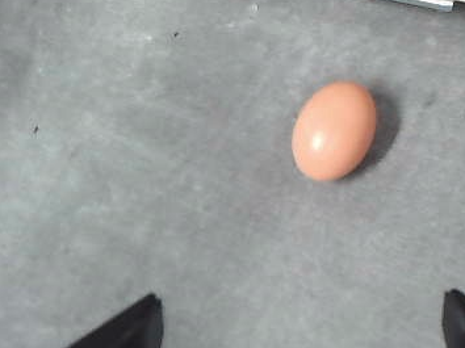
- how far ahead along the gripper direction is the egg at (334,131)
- 19.7 centimeters
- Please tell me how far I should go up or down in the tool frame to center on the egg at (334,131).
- down: 2.3 centimeters
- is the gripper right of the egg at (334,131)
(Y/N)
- N
